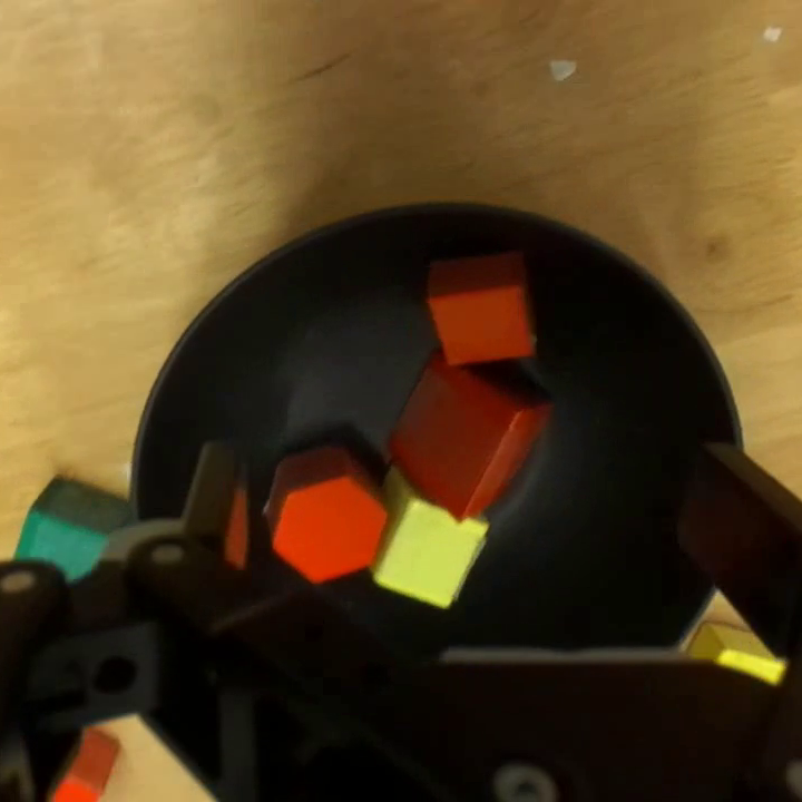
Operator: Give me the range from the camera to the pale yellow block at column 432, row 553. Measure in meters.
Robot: 0.273 meters
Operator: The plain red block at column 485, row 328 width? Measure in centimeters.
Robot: 3.0 centimeters
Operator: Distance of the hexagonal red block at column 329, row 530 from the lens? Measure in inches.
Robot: 10.6 inches
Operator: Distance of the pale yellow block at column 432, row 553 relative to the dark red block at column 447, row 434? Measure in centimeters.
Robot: 4.0 centimeters
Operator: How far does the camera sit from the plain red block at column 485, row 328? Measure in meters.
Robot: 0.253 meters
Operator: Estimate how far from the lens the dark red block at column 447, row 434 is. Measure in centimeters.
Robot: 27.0 centimeters
